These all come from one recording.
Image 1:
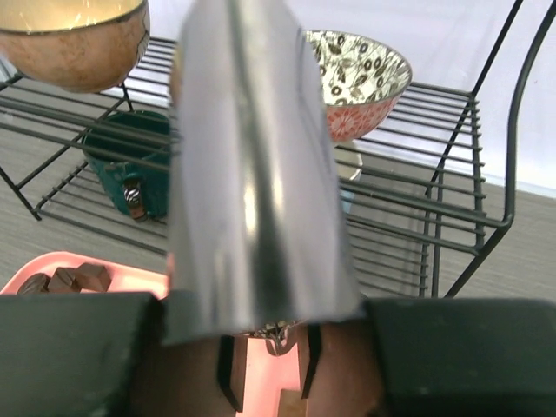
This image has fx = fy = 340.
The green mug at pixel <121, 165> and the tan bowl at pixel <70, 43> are 10.4 cm apart.
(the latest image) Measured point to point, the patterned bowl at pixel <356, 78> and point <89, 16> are 24.7 cm apart.
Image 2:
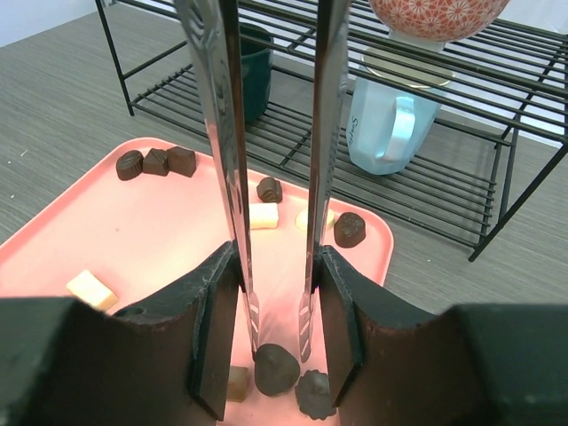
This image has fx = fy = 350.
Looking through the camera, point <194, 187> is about 35.8 cm away.
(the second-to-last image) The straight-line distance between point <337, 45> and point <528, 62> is 13.1 cm.
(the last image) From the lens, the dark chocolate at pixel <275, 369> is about 22.6 cm away.
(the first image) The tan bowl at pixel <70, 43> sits 24.4 cm from the camera.
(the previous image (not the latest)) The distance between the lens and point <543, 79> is 36.6 cm.
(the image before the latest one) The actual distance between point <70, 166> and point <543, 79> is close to 57.7 cm.
